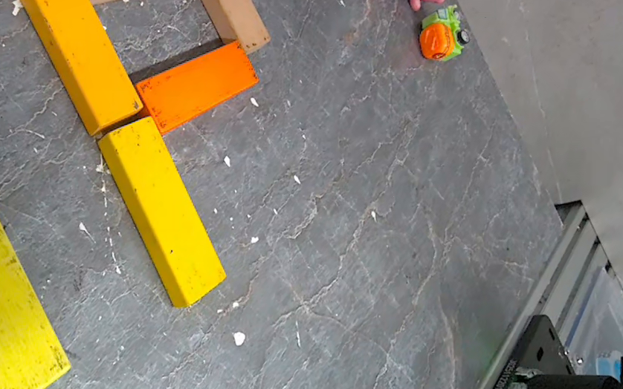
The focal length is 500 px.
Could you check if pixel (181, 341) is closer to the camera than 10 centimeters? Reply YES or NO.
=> NO
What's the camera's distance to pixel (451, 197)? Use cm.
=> Approx. 48.6 centimeters
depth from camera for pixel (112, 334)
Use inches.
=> Approx. 8.7 inches
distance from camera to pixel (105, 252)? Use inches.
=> Approx. 8.9 inches
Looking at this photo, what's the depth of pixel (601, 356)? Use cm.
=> Approx. 61.5 centimeters
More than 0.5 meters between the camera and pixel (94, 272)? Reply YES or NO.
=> NO
